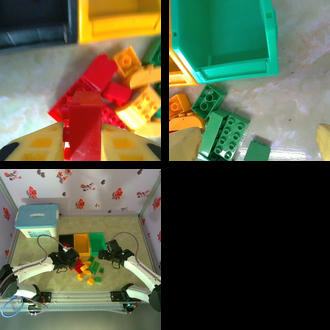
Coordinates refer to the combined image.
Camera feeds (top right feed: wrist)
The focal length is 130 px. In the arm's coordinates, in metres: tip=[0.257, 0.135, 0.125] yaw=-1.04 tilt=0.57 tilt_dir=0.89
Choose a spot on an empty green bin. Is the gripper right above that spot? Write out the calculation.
Empty green bin: at (224, 37)
Spot straight below the gripper: (274, 110)
Offset right in the image ≈ -0.079 m
Offset up in the image ≈ 0.125 m
Image right, in the arm's axes = (cos(yaw), sin(yaw)) = (cos(-1.04), sin(-1.04)) = (0.506, -0.862)
Image up, in the arm's axes = (-sin(yaw), cos(yaw)) = (0.862, 0.506)
Move = offset right × image right + offset up × image up = -0.079 × (0.506, -0.862) + 0.125 × (0.862, 0.506) = (0.068, 0.131) m
Target = tip + move = (0.257, 0.135) + (0.068, 0.131) = (0.325, 0.266) m
Distance to move = √(0.068² + 0.131²) = 0.148 m
Lined up (within 0.02 m)? 0.148 ≥ 0.02, so no
